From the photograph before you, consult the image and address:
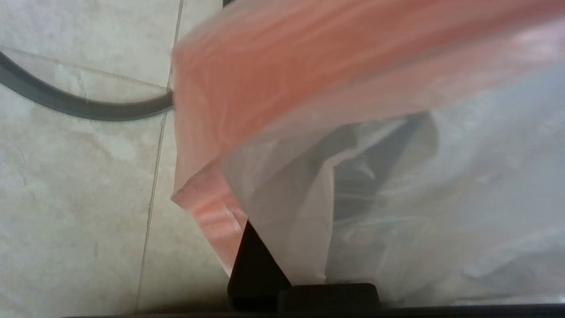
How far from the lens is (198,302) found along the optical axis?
18.67 inches
